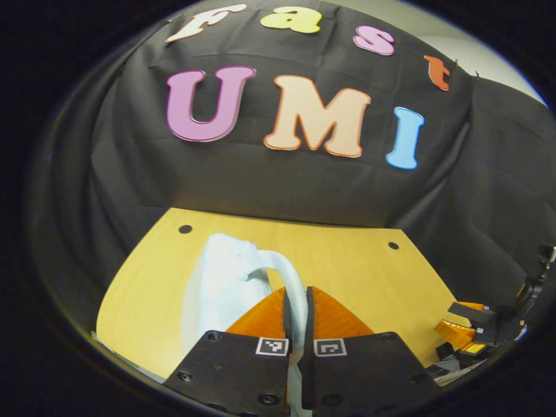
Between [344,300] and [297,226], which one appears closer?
[344,300]

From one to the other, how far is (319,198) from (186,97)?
2.045ft

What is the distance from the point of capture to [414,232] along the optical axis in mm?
706

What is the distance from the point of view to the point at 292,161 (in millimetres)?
578

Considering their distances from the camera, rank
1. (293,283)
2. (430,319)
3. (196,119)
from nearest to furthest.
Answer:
(293,283) < (430,319) < (196,119)

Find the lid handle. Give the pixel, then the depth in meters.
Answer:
(294, 289), 0.120 meters

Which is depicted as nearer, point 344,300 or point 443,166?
point 344,300

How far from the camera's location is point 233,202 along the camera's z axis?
0.673 metres

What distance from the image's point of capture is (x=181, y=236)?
0.574 meters

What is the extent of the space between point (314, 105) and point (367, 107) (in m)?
0.184

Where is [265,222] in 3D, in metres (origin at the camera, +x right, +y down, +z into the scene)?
(-0.049, 0.059, 0.709)

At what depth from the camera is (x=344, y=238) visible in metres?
0.662

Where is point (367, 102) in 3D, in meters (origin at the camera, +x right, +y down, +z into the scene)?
(0.272, -0.395, 0.453)

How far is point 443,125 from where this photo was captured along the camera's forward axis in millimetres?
459

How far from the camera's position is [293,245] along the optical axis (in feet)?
1.978

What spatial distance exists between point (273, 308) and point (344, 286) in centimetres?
43.0

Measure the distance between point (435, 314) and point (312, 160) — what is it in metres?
0.696

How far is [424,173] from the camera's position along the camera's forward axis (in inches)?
23.28
